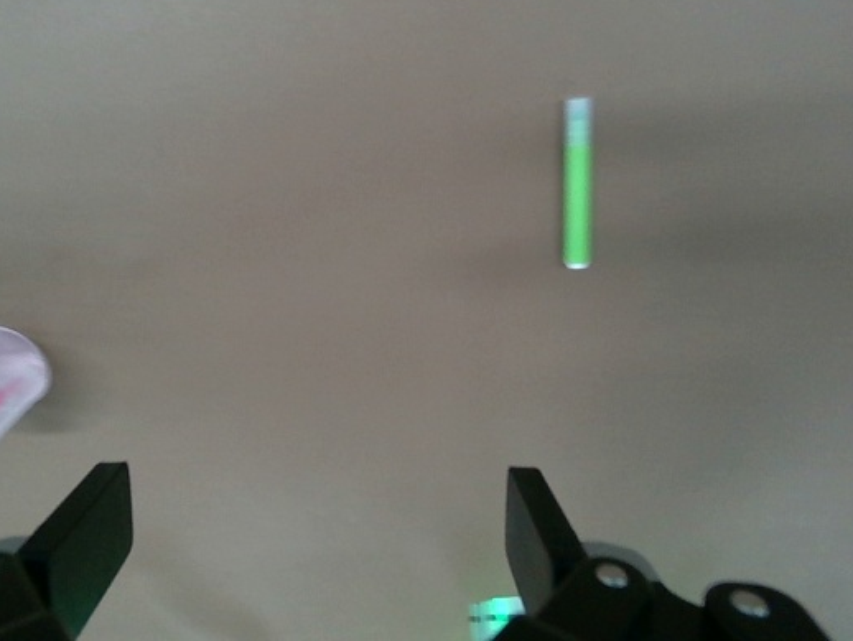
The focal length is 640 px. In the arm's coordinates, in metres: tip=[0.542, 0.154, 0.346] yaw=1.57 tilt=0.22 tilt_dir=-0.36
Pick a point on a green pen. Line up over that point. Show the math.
Green pen: pixel (578, 106)
Spot straight below the gripper: (384, 180)
Error right in the picture ~ 0.142 m
Error up in the picture ~ 0.057 m
Picture right, in the arm's axes = (cos(yaw), sin(yaw)) = (cos(1.57), sin(1.57)) = (0.001, 1.000)
Picture up, in the arm's axes = (-sin(yaw), cos(yaw)) = (-1.000, 0.001)
Move = error right * picture right + error up * picture up = 0.142 * (0.001, 1.000) + 0.057 * (-1.000, 0.001) = (-0.057, 0.142) m
Goal = tip + move = (0.542, 0.154) + (-0.057, 0.142) = (0.485, 0.296) m
Length of the move = sqrt((-0.057)**2 + 0.142**2) = 0.153 m
Already lined up (within 0.02 m)? 0.153 >= 0.02, so no
